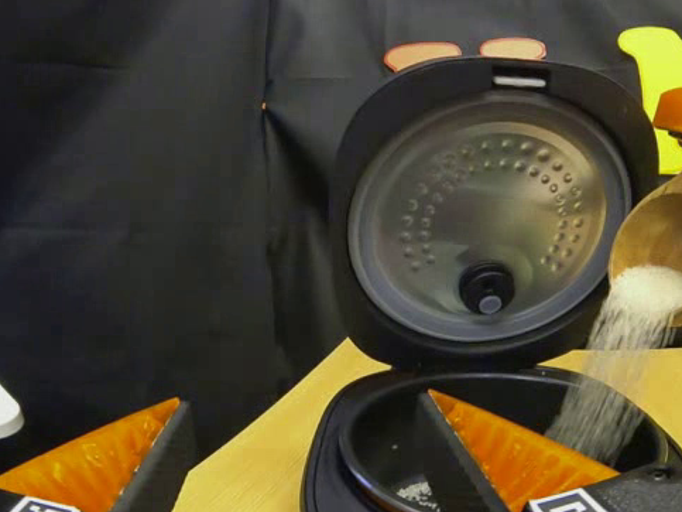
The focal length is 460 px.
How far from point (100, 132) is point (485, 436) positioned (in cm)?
79.3

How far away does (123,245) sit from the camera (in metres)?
0.756

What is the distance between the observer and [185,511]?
0.311 m

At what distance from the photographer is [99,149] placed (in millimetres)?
687

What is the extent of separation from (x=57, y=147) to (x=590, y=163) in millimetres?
762

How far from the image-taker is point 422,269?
0.306 metres

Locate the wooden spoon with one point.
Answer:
[674,232]

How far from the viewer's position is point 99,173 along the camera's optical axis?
69.8 cm

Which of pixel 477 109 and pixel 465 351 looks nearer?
pixel 477 109

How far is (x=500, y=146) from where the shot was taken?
0.243m

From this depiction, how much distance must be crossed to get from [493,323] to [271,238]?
0.700m

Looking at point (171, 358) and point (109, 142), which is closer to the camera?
point (109, 142)

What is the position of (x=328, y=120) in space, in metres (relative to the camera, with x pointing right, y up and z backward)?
(-0.023, 0.304, -0.854)

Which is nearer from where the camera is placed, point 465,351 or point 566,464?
point 566,464

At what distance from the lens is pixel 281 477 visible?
0.378 metres

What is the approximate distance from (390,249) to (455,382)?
0.124 meters

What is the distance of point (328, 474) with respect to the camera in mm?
195

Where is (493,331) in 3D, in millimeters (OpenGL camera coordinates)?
(116, -66, -322)
